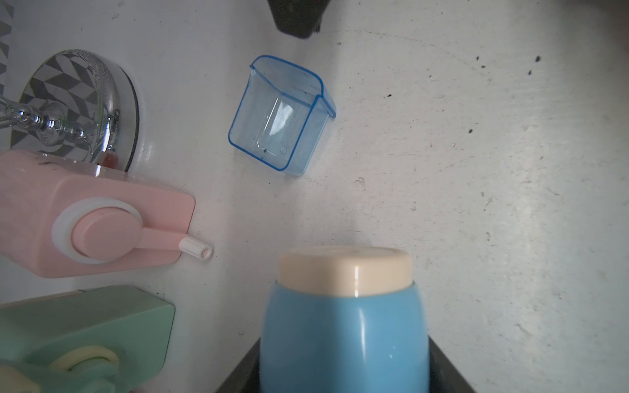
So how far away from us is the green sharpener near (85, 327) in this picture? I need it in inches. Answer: Depth: 4.9in.
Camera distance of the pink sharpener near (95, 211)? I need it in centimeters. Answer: I'd say 11.6cm.
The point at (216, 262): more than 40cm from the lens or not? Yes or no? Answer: no
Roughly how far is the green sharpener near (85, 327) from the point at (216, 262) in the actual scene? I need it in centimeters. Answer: Straight line: 7.4cm.
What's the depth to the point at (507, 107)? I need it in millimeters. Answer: It's 130mm away.
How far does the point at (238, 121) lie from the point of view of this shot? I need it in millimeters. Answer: I'd estimate 181mm.
